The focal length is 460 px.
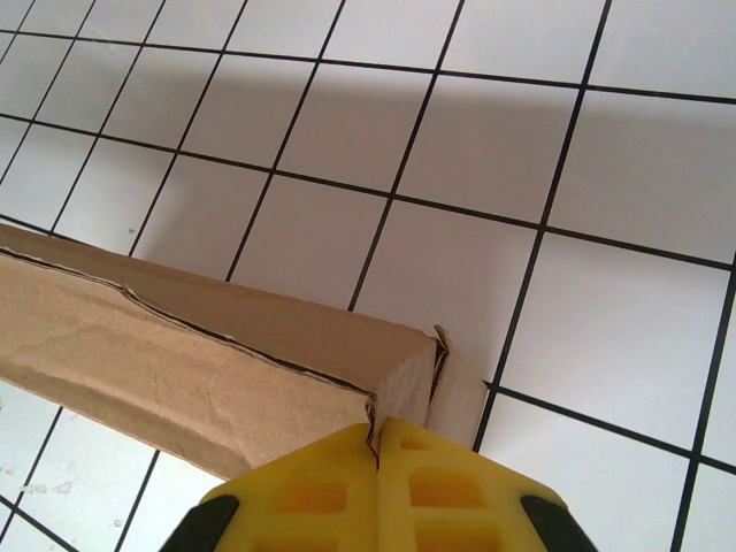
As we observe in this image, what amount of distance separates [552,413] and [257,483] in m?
0.22

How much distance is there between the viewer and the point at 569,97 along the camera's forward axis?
0.29 m

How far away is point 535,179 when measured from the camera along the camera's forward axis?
28.4 cm

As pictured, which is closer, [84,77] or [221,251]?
[221,251]

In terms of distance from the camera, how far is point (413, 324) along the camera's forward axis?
0.28 m

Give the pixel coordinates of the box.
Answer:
(173, 345)

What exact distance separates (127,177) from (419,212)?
26.5 cm

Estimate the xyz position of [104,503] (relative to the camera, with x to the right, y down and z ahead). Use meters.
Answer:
(-0.184, 0.155, 0.314)

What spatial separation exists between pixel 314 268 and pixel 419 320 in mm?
82

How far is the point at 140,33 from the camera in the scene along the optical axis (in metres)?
0.44

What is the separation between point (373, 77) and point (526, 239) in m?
0.17

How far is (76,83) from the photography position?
1.482ft

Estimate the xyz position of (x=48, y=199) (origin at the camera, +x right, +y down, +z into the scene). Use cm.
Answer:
(-29.6, -7.5, 41.7)

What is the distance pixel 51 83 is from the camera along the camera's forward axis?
46.5 centimetres

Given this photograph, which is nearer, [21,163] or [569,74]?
[569,74]

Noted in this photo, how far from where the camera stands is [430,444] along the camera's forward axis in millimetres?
79

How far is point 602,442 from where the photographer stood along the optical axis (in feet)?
0.77

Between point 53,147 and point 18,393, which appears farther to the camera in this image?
point 53,147
